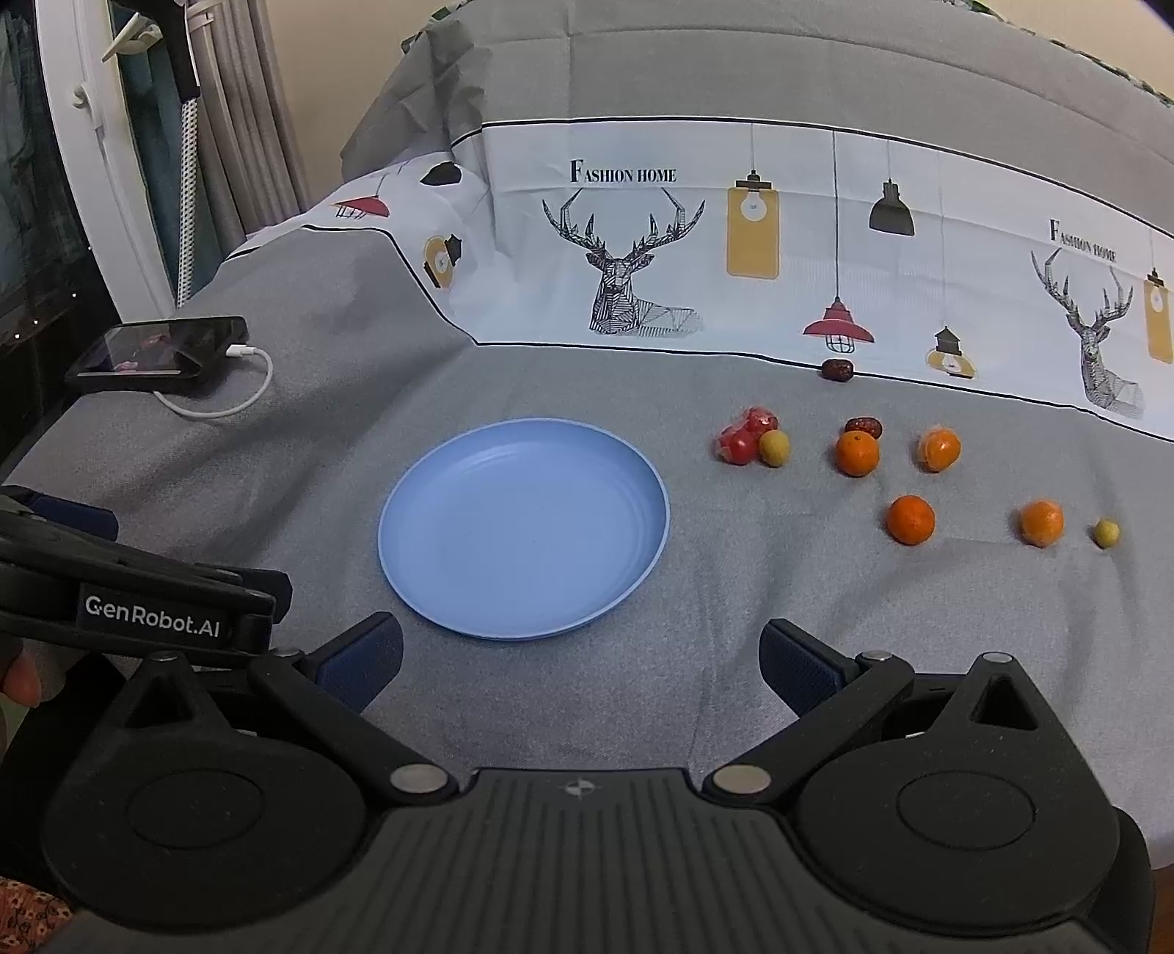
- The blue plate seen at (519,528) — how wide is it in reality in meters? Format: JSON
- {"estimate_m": 0.197}
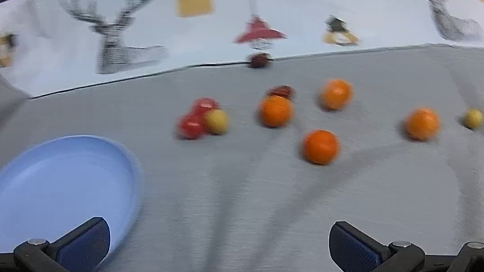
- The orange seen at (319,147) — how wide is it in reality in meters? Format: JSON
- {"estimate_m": 0.038}
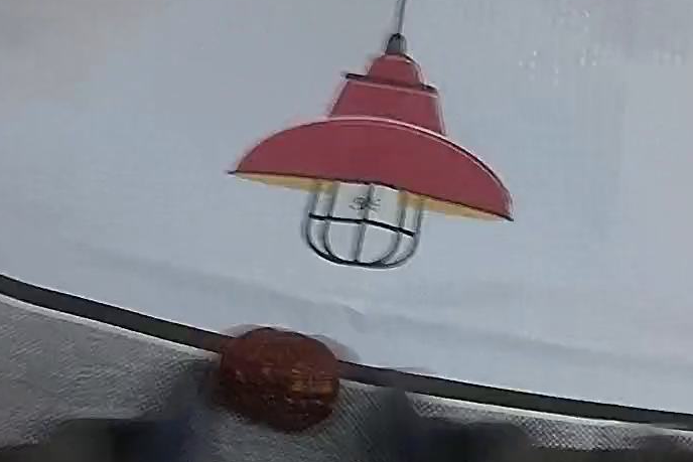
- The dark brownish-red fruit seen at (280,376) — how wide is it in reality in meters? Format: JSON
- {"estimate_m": 0.027}
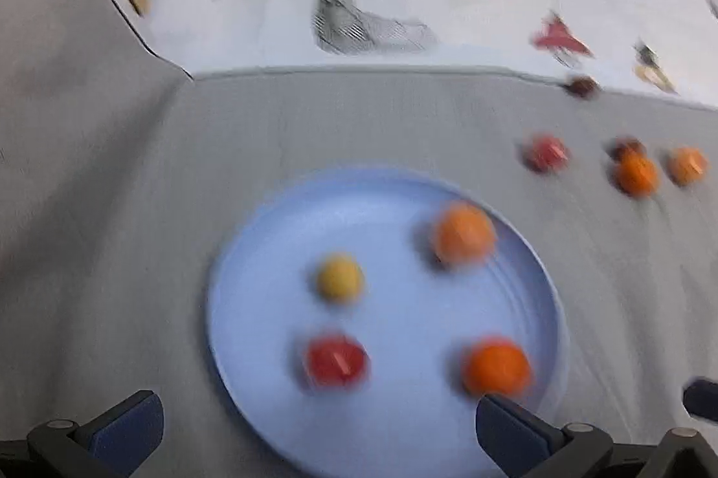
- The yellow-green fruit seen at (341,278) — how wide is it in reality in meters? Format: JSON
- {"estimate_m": 0.027}
